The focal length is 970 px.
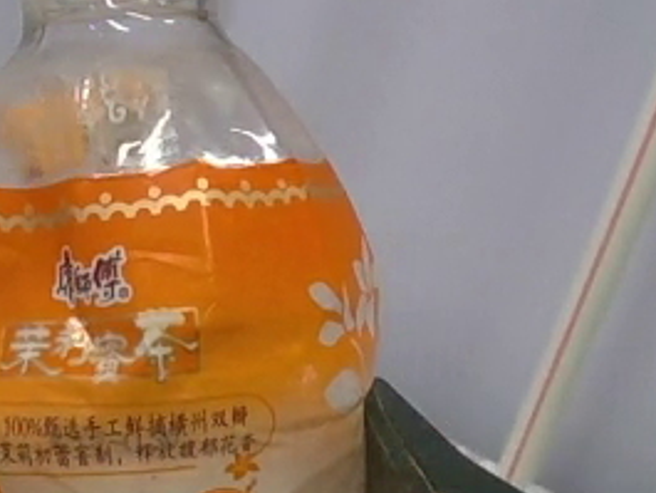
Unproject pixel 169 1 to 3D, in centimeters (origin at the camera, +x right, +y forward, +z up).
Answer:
(-1.9, 11.7, 3.0)

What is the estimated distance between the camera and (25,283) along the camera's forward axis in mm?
104

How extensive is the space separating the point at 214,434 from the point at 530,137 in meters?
0.672

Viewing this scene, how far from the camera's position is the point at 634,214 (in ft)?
1.911

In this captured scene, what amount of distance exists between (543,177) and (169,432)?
2.220 ft

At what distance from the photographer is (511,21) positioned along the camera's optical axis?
0.732m

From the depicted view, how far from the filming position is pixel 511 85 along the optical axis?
74.4 centimetres

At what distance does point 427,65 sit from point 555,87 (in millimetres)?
100

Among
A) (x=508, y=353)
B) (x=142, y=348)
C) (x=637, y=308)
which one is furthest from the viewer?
(x=508, y=353)

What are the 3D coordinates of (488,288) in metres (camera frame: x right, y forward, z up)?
(0.126, 0.793, -0.034)

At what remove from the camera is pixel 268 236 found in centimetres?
10.7

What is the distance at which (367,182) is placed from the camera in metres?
0.816

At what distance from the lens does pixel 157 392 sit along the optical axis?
101 mm

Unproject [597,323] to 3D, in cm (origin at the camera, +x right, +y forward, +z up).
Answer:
(16.1, 60.6, -4.7)

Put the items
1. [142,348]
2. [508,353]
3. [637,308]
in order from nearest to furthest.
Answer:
1. [142,348]
2. [637,308]
3. [508,353]

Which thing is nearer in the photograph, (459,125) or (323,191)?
(323,191)

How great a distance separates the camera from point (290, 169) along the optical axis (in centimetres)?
11.3

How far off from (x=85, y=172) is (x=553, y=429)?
1.871 feet

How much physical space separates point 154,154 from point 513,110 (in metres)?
0.666

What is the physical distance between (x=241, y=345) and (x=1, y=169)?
0.035 meters

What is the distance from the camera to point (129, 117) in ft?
0.355

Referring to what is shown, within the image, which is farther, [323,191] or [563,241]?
[563,241]

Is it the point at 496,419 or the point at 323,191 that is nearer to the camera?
the point at 323,191
